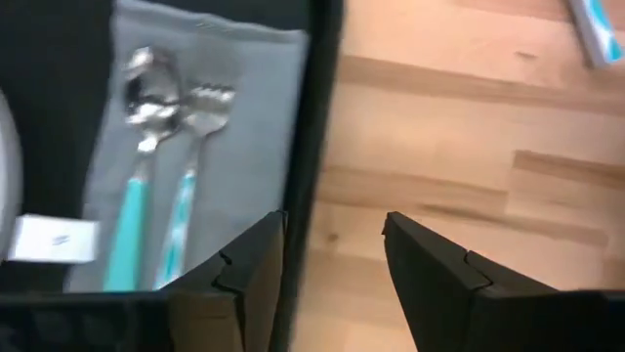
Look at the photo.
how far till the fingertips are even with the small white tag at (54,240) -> The small white tag at (54,240): 6.6 centimeters.
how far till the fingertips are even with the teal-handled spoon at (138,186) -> The teal-handled spoon at (138,186): 9.5 centimeters.
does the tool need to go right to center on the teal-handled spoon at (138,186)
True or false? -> false
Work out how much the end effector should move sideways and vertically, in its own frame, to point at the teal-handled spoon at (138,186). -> The gripper should go 12.3 centimeters to the left and 2.3 centimeters down.
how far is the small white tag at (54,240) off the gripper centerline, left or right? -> It's 16.4 centimeters to the left.
